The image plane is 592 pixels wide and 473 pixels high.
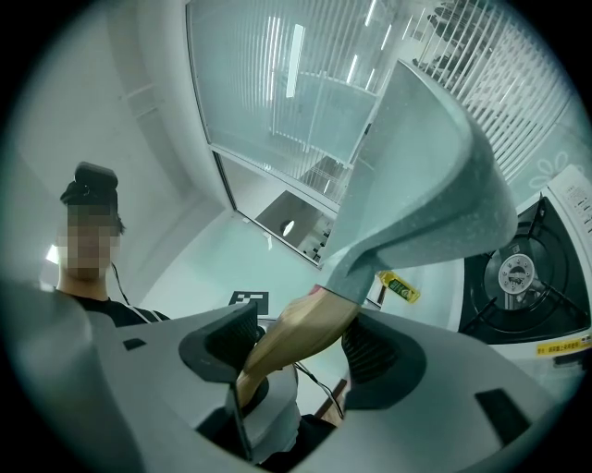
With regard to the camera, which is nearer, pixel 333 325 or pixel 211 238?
pixel 333 325

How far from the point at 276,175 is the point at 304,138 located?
1.052 feet

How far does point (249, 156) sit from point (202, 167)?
34.96 inches

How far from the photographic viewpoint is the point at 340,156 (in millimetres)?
548

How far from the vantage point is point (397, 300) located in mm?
438

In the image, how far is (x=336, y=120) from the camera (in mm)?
440

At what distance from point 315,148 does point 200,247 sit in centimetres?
163.6

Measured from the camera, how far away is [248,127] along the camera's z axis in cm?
65.0

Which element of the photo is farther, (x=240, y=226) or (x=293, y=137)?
(x=240, y=226)

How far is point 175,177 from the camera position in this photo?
1563mm

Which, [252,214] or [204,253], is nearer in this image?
[204,253]

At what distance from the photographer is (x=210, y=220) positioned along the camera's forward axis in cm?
175.3

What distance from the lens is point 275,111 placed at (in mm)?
517

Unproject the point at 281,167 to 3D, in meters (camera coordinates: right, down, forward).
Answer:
(-0.097, -0.417, 0.778)

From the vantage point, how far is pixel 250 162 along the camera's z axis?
859mm

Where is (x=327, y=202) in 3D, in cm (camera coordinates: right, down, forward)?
(16.9, -19.8, 77.1)

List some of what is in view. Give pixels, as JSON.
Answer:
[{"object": "stove", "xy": [518, 276]}]

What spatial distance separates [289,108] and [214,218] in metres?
1.705
